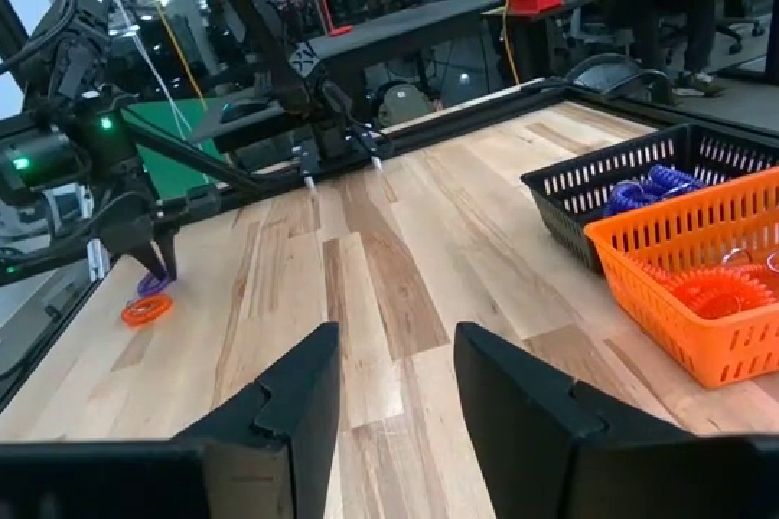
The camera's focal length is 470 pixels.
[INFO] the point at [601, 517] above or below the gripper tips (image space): below
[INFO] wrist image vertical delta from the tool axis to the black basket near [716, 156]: up by 0.4cm
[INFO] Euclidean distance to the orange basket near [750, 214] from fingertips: 31.7cm
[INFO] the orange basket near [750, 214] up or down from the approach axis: down
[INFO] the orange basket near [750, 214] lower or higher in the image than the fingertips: higher
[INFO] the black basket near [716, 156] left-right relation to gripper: right
